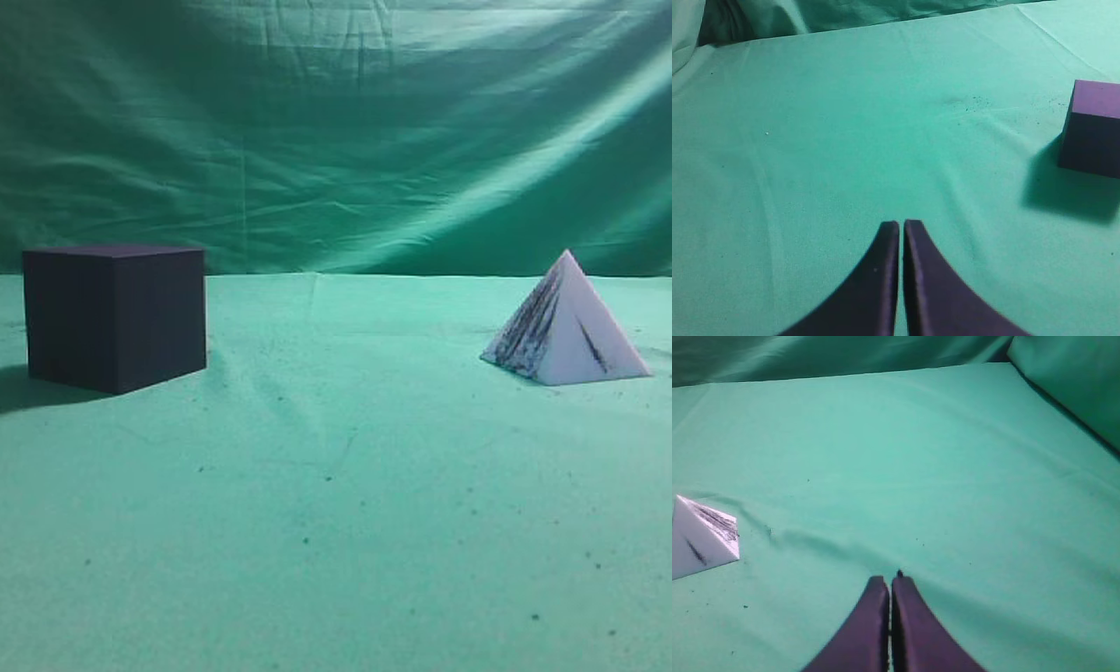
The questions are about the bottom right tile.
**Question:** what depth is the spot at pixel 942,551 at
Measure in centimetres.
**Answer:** 33.3 cm

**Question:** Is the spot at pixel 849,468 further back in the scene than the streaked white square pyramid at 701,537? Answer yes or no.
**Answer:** yes

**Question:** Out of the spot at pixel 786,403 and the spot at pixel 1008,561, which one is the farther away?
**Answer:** the spot at pixel 786,403

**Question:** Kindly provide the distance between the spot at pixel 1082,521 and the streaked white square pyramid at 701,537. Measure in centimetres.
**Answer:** 33.4 cm

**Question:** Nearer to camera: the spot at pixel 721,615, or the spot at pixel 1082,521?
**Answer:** the spot at pixel 721,615

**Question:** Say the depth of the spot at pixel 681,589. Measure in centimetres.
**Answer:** 31.0 cm

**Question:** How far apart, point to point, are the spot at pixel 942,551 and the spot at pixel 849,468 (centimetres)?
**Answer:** 16.8 cm

